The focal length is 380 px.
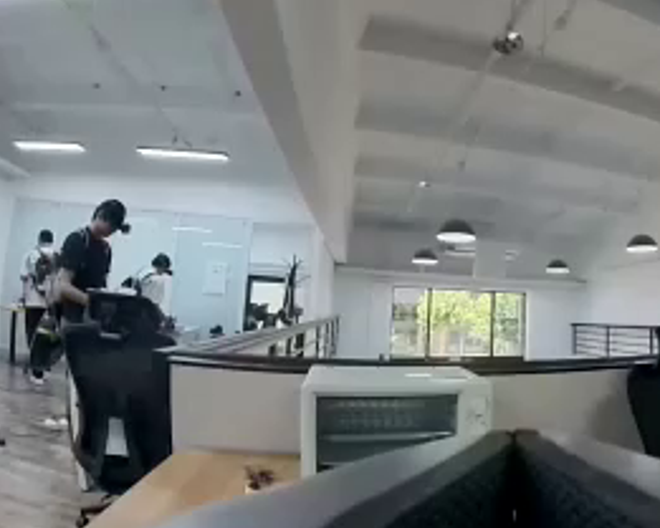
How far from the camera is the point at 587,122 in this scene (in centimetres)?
363.4

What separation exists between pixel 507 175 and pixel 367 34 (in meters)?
3.093

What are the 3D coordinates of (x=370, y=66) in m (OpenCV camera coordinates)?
(0.291, -1.977, 3.676)

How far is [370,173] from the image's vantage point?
5522 millimetres

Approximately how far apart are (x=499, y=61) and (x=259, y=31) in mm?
2802

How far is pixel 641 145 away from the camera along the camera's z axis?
3.732 metres

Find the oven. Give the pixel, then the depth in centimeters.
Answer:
(393, 415), 104.3 centimeters

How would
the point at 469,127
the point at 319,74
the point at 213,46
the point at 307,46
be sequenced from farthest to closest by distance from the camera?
the point at 469,127
the point at 213,46
the point at 319,74
the point at 307,46

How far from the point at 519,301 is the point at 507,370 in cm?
467.5

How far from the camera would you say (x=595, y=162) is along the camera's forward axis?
4.126 meters

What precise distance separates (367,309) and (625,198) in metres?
4.584

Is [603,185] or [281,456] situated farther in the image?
[603,185]

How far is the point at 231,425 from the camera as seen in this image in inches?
45.06

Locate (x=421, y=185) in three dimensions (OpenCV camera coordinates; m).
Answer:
(1.299, -1.180, 5.588)

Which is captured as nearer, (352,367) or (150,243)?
(352,367)

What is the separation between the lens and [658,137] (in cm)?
342.9

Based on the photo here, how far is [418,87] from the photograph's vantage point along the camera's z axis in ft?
12.652

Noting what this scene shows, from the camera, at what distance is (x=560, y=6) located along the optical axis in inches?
87.43
